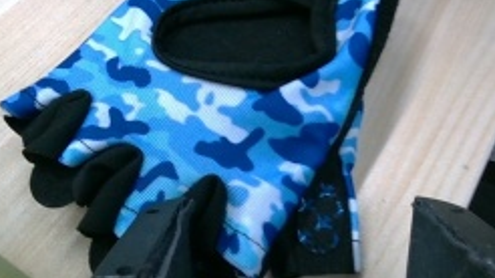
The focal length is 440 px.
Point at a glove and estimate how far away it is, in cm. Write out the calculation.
Pixel: (208, 87)
Endpoints: (53, 72), (356, 125)
Apparent size = sqrt((356 - 53)^2 + (125 - 72)^2) = 308 px
Real size: about 9.0 cm
Distance = focal length * real size / apparent size = 440 * 9.0 / 308 = 12.9 cm
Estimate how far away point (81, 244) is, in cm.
12.7
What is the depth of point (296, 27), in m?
0.132
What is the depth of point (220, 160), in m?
0.113
